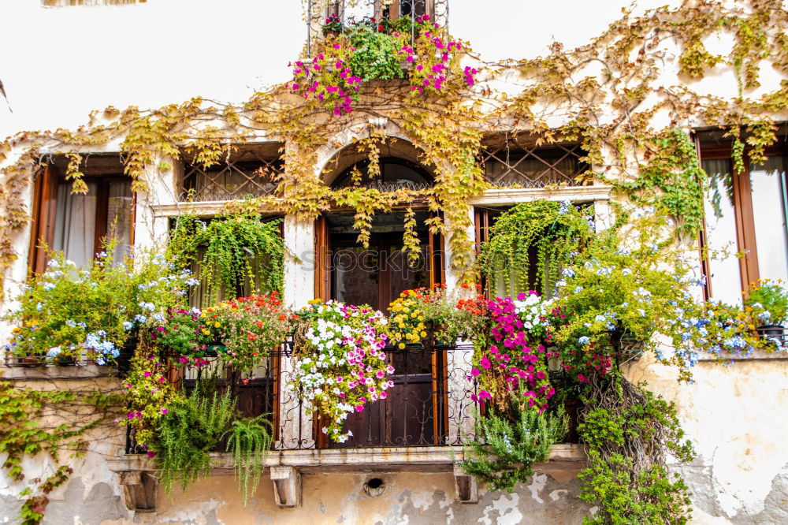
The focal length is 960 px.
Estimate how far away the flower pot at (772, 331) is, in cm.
779.7
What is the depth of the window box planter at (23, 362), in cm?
832.8
